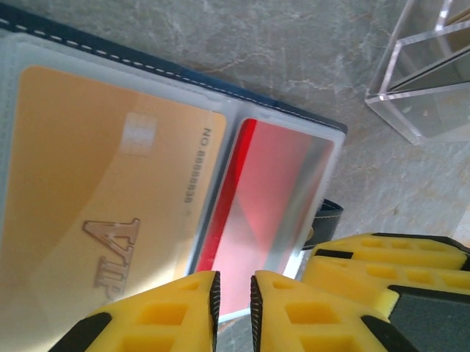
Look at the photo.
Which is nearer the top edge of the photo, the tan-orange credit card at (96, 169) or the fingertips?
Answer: the tan-orange credit card at (96, 169)
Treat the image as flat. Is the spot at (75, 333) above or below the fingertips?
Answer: below
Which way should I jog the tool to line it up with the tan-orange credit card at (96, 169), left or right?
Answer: left
